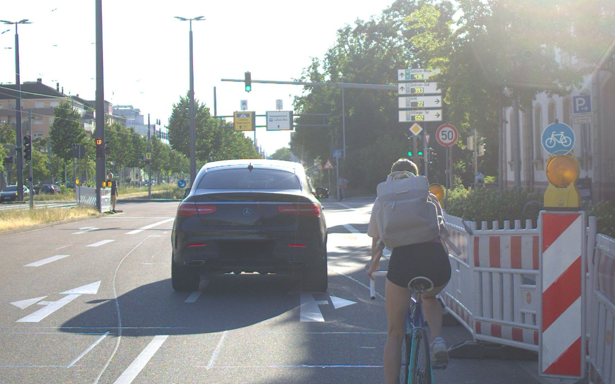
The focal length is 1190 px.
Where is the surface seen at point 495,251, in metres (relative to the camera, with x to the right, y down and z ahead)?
(1.53, 0.48, 9.66)

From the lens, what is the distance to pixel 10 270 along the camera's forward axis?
62.3 ft

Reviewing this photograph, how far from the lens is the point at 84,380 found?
8859 millimetres

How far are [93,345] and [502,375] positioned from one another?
12.4 feet

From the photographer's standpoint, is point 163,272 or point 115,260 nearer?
point 163,272

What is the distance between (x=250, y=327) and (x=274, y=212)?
2446mm

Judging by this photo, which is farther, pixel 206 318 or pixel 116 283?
pixel 116 283

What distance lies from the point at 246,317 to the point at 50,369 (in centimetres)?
385

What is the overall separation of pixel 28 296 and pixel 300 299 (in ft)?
11.4

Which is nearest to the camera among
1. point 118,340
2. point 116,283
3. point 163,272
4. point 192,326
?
point 118,340

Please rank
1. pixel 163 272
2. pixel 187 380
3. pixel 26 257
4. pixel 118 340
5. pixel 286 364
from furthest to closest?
pixel 26 257, pixel 163 272, pixel 118 340, pixel 286 364, pixel 187 380

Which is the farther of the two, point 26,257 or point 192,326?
point 26,257

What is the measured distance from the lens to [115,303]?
1430cm

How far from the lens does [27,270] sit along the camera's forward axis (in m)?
19.1

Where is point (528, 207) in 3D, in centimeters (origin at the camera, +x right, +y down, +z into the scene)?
(526, 37, 2827)

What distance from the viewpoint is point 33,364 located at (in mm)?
9577

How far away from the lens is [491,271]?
32.0 feet

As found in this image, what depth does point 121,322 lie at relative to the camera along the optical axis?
485 inches

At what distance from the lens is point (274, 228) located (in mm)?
14261

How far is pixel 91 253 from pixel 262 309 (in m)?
10.5

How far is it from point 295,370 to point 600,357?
2.66m

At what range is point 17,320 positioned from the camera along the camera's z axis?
493 inches

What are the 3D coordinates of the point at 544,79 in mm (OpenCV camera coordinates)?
(5752, -2708, 28816)
